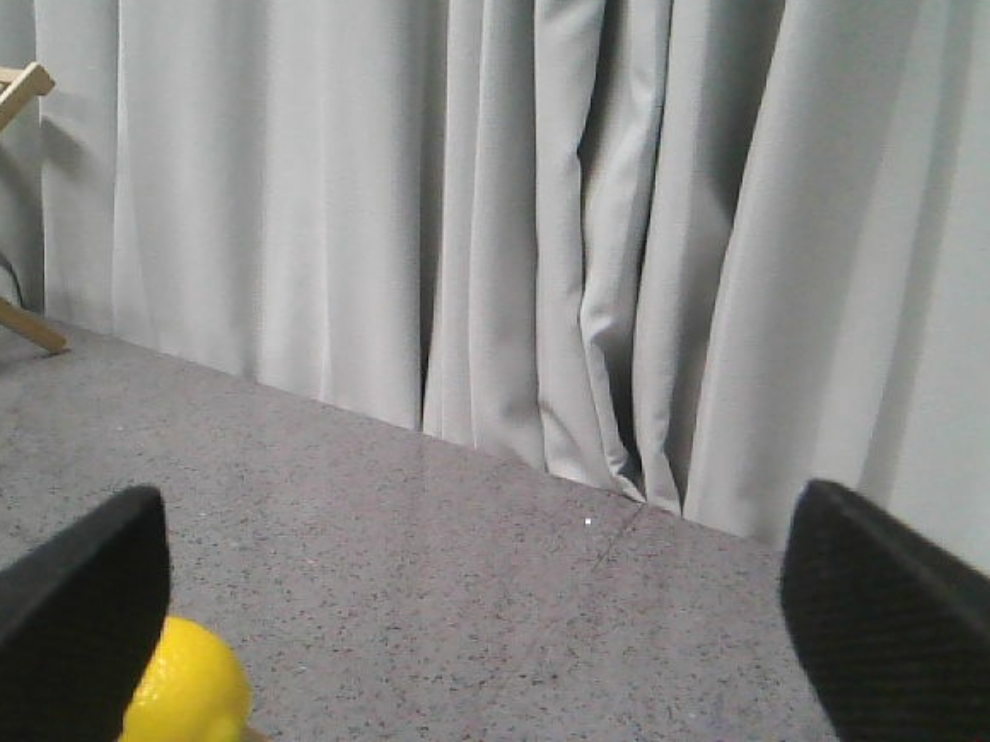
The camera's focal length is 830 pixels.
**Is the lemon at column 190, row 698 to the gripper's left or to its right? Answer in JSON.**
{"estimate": "left"}

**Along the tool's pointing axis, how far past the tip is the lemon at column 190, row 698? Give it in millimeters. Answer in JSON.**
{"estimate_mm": 146}

